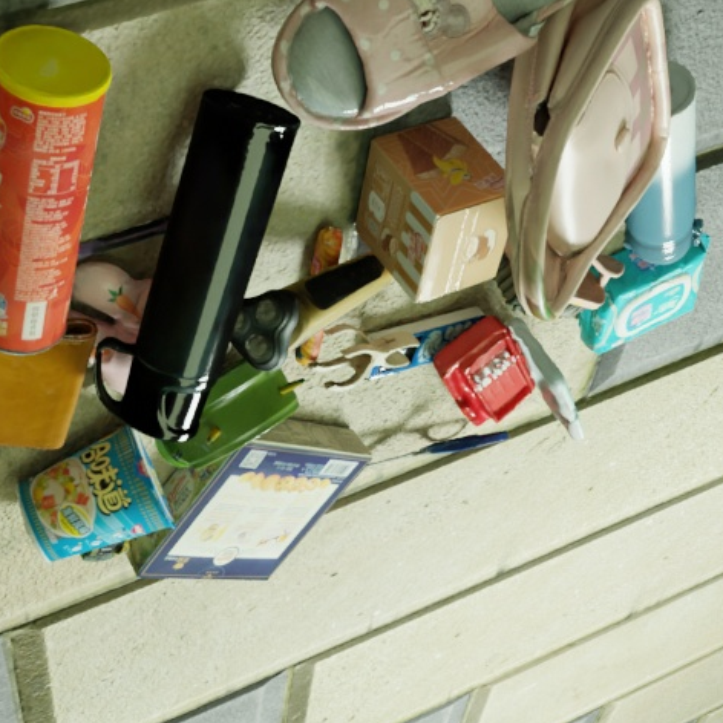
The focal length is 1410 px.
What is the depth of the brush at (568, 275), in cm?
125.8
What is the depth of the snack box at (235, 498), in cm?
131.2
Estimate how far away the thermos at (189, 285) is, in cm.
97.2
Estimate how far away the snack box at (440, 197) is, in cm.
107.5
